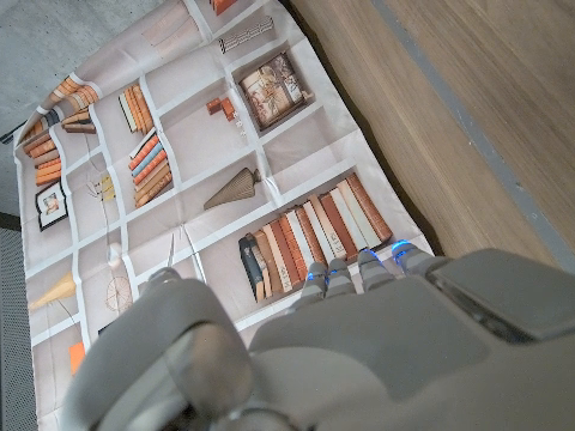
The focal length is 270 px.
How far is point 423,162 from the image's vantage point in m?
0.377

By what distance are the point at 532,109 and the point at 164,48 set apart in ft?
2.545

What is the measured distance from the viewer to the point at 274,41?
62.7 centimetres

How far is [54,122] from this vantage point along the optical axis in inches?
29.08

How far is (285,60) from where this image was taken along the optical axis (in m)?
0.601

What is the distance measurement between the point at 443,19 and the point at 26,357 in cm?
169.7

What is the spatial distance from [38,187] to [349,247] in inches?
32.73

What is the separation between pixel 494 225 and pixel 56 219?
2.894ft

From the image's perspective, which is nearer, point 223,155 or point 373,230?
point 373,230

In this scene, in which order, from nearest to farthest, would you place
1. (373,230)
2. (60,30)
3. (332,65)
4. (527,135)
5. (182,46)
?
1. (527,135)
2. (373,230)
3. (332,65)
4. (182,46)
5. (60,30)

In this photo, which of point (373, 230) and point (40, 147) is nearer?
point (373, 230)

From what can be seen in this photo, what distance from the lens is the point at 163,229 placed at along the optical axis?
0.562 m

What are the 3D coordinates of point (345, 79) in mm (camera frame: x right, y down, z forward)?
(109, -241, 540)

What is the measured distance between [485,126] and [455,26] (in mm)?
79

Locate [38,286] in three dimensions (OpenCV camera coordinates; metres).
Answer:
(-0.612, 0.161, 0.596)

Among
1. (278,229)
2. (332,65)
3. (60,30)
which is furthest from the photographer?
(60,30)

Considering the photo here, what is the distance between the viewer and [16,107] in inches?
34.92

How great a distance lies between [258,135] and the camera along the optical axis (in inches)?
23.04

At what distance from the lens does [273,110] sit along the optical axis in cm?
59.5

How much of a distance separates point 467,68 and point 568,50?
0.079m

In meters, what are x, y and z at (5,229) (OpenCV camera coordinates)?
(-1.406, 0.063, 1.206)

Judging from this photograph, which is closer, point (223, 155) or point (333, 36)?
point (333, 36)

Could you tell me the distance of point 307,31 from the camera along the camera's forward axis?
624 mm
